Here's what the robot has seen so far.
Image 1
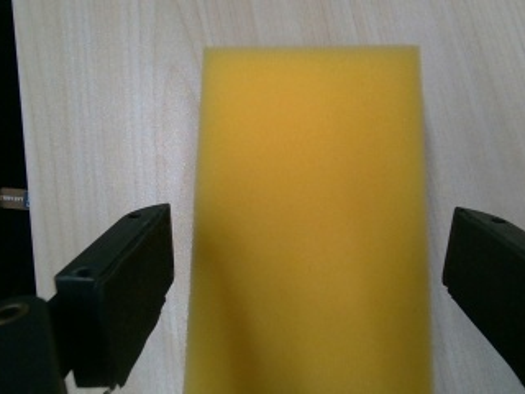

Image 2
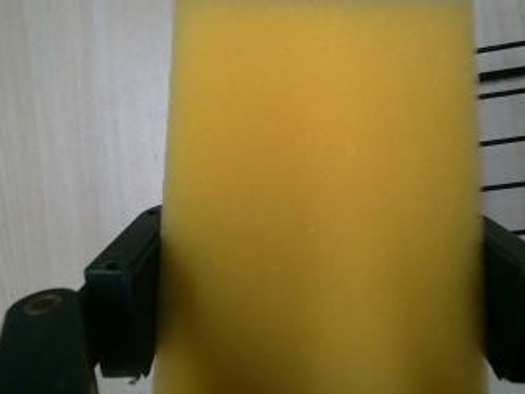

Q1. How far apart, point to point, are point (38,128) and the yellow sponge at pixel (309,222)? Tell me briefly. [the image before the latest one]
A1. 12.7 cm or so.

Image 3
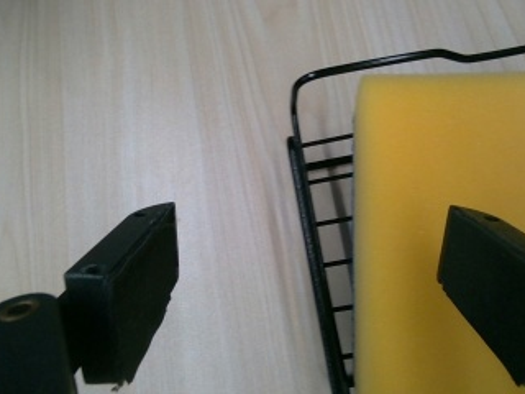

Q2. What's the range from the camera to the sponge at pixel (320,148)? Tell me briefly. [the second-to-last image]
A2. That's 6.4 cm.

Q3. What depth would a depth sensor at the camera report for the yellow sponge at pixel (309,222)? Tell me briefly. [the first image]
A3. 10.5 cm.

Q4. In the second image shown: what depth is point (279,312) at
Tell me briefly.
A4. Roughly 6.2 cm.

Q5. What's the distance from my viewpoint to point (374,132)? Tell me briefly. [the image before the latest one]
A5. Roughly 6.4 cm.

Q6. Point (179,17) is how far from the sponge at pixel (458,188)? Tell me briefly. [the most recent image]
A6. I get 19.4 cm.

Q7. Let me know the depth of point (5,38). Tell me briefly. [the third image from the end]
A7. It's 25.6 cm away.

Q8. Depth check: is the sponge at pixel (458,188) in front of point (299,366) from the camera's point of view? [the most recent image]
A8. yep

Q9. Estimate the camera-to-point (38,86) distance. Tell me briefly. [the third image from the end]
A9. Roughly 15.9 cm.

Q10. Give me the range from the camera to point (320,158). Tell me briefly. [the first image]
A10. Somewhere near 10.7 cm.

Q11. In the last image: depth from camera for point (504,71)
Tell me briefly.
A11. I'd estimate 18.7 cm.

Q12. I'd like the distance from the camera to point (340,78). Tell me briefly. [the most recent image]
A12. Estimated at 20.0 cm.

